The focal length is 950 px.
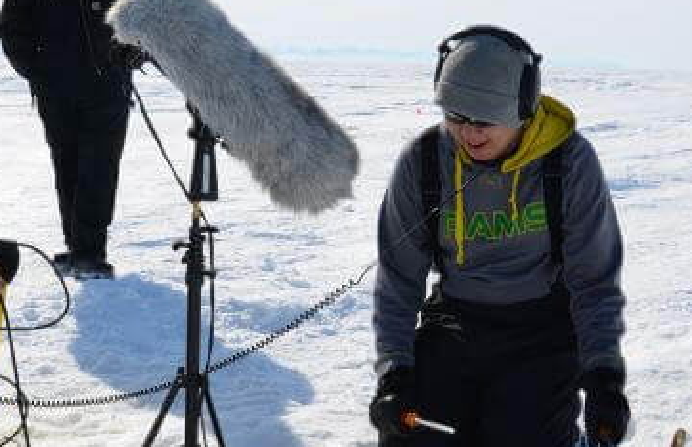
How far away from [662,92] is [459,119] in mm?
33303

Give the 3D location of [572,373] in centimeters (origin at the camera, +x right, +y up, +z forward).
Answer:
(77, -51, 336)

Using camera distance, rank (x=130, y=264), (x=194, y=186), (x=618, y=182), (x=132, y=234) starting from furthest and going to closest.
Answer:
(x=618, y=182)
(x=132, y=234)
(x=130, y=264)
(x=194, y=186)

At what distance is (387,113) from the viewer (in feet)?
71.6

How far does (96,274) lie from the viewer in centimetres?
580

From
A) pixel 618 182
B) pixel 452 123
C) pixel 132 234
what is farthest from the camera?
pixel 618 182

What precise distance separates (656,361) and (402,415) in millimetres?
1918

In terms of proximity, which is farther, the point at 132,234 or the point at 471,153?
the point at 132,234

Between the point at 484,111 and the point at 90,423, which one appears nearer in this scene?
the point at 484,111

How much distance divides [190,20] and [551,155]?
137 cm

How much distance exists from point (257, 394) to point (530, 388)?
4.21 ft

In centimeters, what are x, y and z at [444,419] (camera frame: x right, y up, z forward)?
(34, -68, 338)

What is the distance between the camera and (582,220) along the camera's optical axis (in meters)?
3.23

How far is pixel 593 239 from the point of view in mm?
3231

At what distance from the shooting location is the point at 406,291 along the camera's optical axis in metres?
3.42

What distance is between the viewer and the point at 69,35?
18.3 feet

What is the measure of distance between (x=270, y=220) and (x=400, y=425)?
505cm

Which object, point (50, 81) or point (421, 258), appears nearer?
point (421, 258)

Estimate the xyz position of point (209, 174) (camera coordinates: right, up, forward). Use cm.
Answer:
(-37, 13, 252)

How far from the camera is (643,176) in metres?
11.2

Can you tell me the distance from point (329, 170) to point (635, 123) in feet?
59.2

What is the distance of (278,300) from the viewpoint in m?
5.49

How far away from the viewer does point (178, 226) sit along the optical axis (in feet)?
25.7
